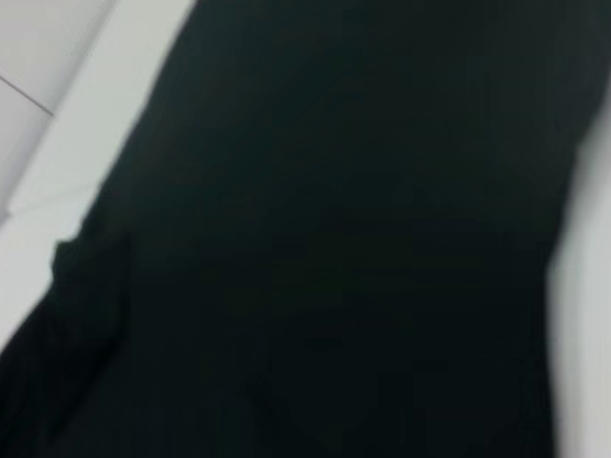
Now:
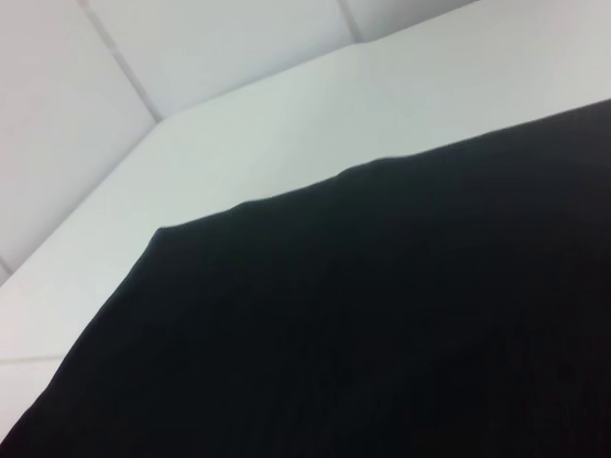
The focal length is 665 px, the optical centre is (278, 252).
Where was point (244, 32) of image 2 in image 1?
out of view
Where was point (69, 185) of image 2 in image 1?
[78, 12]
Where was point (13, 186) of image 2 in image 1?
[25, 25]
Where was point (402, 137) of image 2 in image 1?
out of view
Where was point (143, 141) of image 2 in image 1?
out of view
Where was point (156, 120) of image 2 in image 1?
out of view
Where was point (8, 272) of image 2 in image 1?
[47, 113]
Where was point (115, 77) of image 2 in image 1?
out of view
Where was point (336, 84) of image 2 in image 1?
out of view
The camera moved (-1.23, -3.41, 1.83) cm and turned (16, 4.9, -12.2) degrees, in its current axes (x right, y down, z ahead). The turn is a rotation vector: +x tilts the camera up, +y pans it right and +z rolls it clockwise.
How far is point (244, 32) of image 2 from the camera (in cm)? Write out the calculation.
Same point in image 1: out of view, so can't triangulate
Depth ~ 101.7 cm
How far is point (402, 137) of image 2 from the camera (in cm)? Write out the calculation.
Same point in image 1: out of view, so can't triangulate
Depth ~ 65.2 cm
